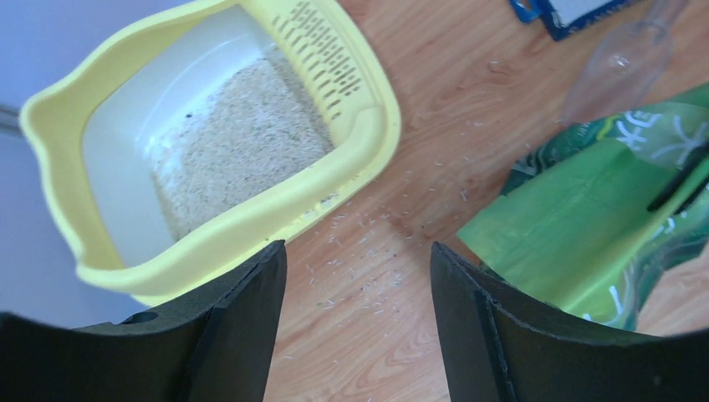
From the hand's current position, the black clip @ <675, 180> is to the right.
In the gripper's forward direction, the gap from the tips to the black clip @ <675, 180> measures 61 millimetres.
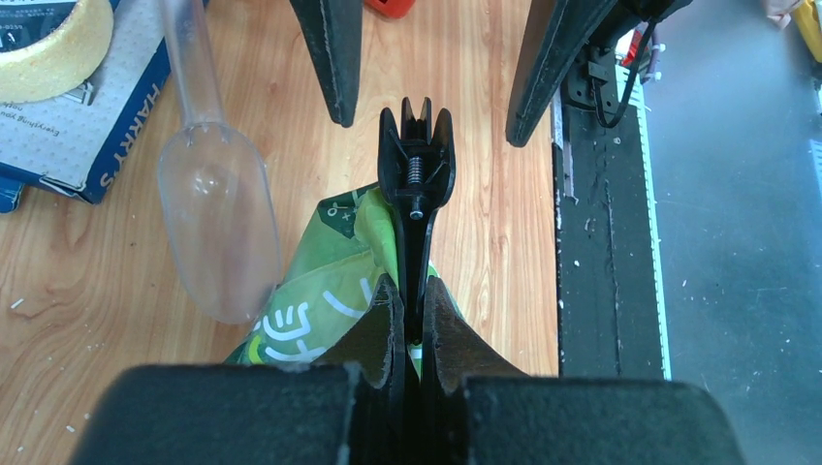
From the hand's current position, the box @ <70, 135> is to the left.
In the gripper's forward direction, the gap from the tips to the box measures 108 millimetres.
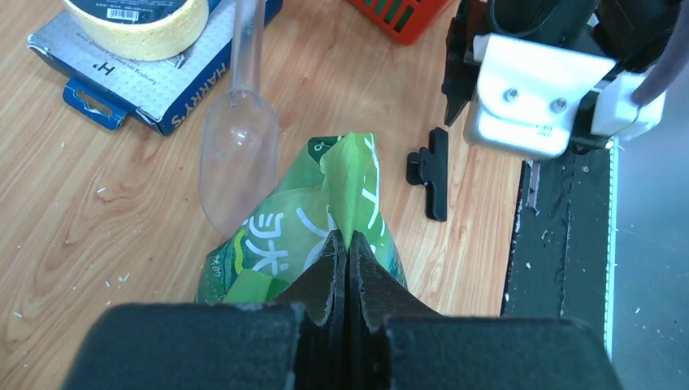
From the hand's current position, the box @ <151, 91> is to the left.
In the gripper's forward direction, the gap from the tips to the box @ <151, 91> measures 163 millimetres.
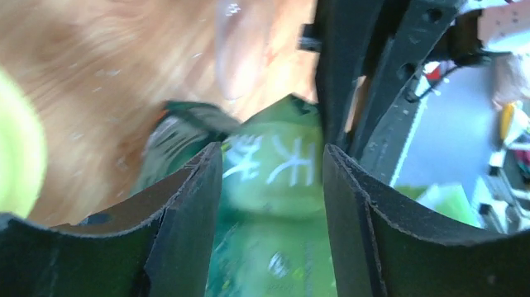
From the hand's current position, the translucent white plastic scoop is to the left.
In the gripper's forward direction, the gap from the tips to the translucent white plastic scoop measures 266 millimetres.
